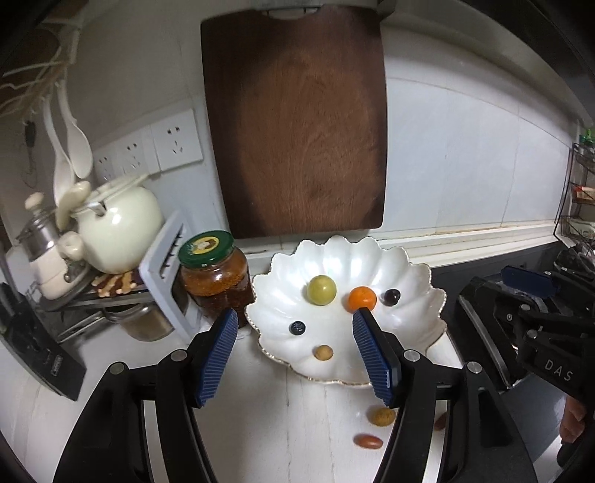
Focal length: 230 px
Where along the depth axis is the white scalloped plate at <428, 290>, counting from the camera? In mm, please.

~307 millimetres

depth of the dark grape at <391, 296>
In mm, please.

~339 millimetres

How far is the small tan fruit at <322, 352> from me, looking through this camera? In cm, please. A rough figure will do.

~28 centimetres

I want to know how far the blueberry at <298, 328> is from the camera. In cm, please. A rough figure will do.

~32 centimetres

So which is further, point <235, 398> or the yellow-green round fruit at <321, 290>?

The yellow-green round fruit at <321, 290>

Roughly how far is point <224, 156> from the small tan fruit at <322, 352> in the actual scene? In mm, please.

~313 millimetres

